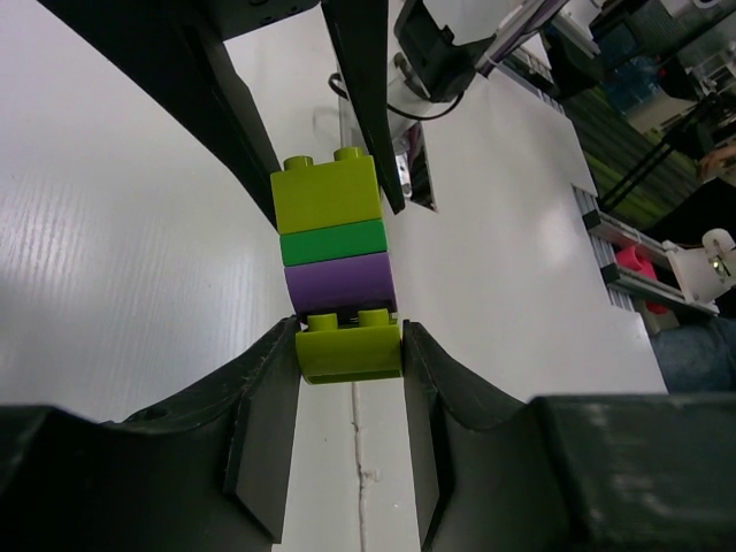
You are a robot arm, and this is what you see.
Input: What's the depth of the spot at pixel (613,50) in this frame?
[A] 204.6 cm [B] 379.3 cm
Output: A
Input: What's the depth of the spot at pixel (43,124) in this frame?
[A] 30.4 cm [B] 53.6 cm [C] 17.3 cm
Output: A
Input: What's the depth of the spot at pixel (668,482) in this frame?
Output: 3.0 cm
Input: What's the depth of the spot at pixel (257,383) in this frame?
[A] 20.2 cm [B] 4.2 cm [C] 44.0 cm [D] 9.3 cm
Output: D
